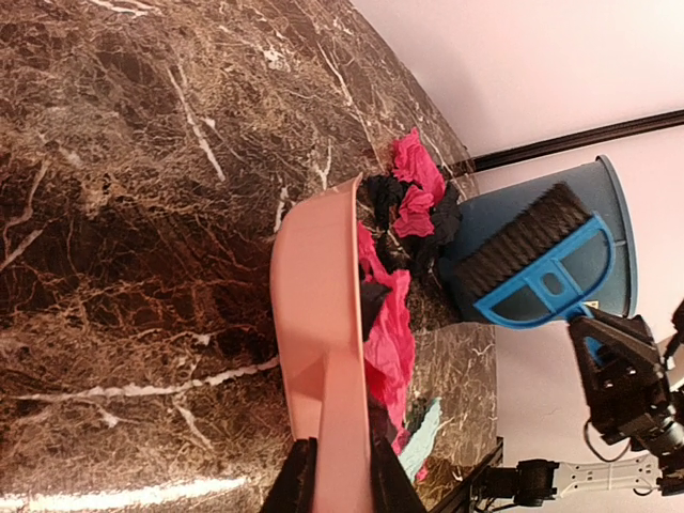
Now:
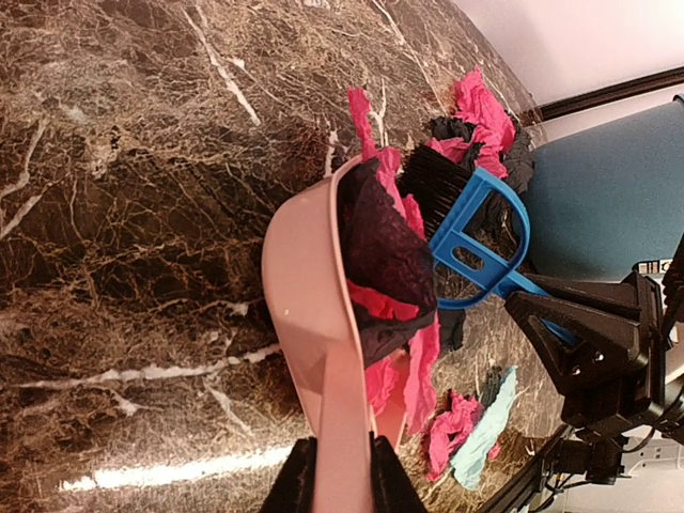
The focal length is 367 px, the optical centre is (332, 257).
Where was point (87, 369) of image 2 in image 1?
[76, 385]
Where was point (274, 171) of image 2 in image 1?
[234, 222]
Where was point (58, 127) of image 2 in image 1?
[58, 169]
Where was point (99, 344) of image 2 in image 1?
[88, 364]
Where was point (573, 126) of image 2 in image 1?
[504, 179]
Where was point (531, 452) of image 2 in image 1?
[459, 478]
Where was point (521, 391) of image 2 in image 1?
[445, 421]
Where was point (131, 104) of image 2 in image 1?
[121, 154]
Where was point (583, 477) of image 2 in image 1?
[511, 500]
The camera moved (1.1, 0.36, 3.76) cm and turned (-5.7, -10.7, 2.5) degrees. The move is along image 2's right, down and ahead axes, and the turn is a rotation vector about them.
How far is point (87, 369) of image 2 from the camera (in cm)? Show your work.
Same point in image 1: (76, 385)
Lens distortion: too large to triangulate
Depth by eye: about 12.0 cm
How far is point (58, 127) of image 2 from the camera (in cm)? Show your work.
Same point in image 1: (58, 169)
Lens distortion: too large to triangulate
Depth by eye: about 12.0 cm
